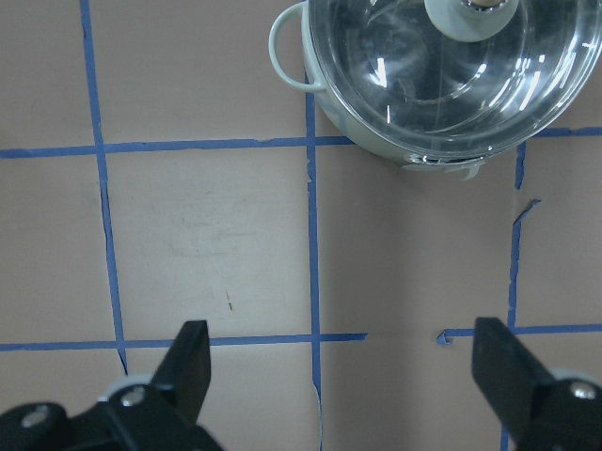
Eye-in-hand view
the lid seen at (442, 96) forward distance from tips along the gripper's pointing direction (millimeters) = 312
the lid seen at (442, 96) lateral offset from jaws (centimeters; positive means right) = 11.5
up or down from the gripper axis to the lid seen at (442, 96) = up
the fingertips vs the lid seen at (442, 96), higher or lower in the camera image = lower
